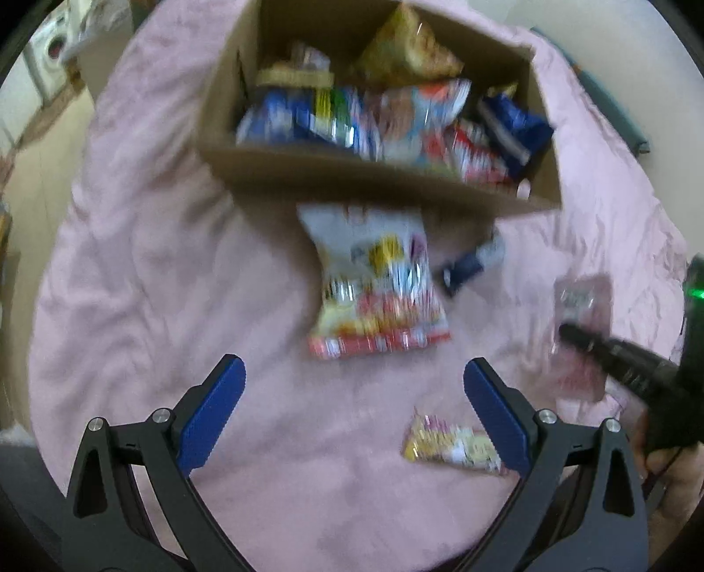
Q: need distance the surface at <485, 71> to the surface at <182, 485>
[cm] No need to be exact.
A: Around 38 centimeters.
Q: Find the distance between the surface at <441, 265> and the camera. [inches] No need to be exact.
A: Around 9 inches.
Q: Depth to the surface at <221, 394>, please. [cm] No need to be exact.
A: Around 8 centimeters.
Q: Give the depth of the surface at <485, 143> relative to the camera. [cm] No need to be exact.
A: Around 22 centimeters.
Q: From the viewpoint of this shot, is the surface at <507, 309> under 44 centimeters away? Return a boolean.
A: True
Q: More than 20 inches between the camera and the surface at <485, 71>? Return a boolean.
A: False
